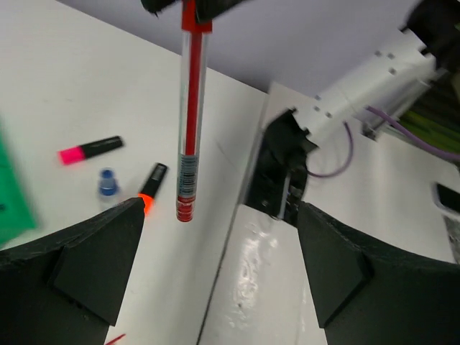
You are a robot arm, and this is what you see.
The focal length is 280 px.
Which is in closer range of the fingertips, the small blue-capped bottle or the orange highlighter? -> The small blue-capped bottle.
